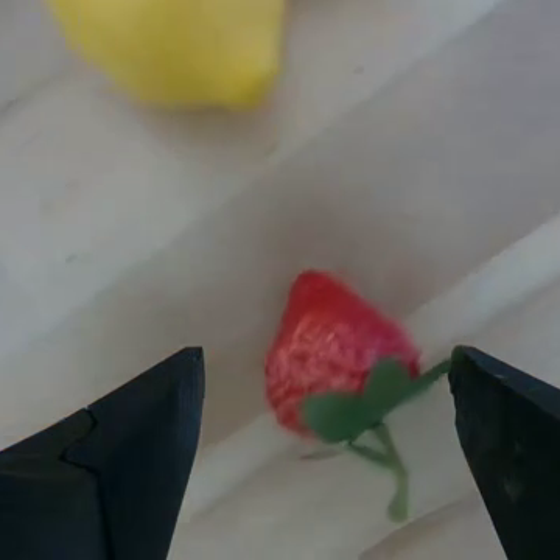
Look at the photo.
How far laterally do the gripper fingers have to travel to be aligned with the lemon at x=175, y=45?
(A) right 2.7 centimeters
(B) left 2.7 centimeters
B
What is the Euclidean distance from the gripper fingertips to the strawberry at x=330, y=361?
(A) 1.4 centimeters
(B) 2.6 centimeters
A
